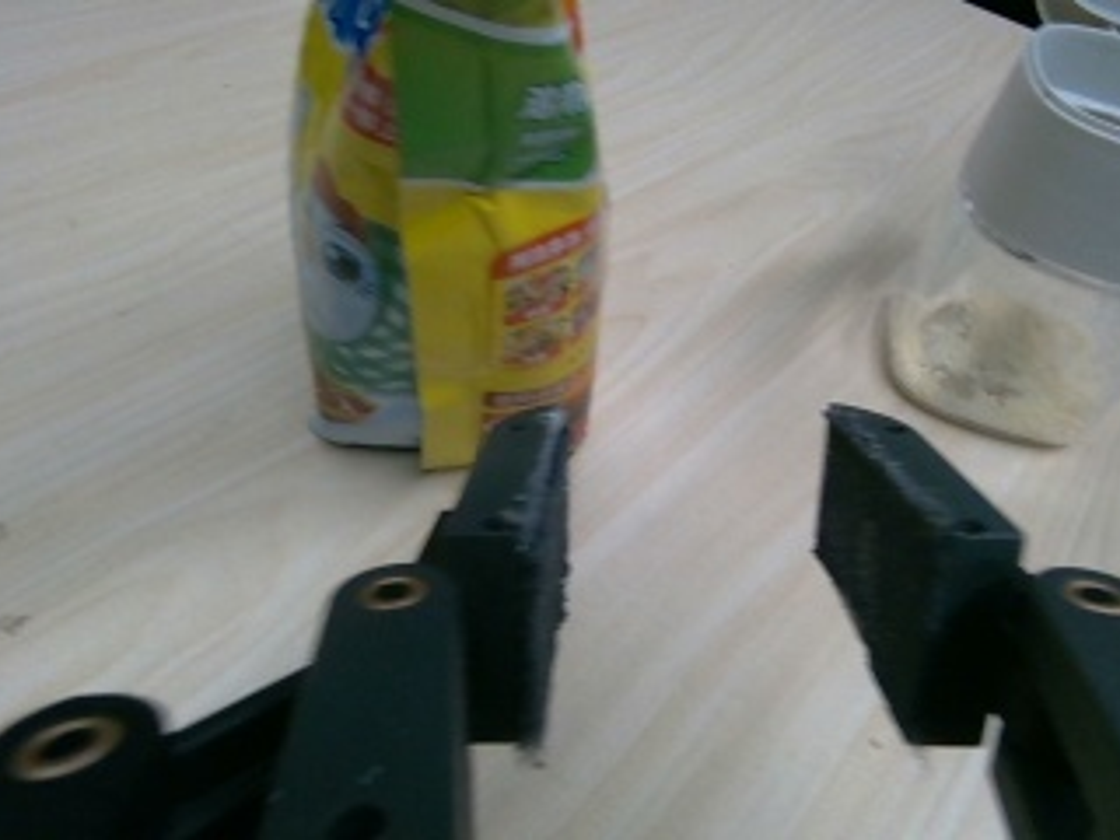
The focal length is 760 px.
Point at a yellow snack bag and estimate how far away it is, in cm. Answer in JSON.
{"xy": [446, 190], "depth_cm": 12.8}
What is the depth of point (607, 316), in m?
0.27
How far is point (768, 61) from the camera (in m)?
0.43
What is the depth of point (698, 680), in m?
0.18
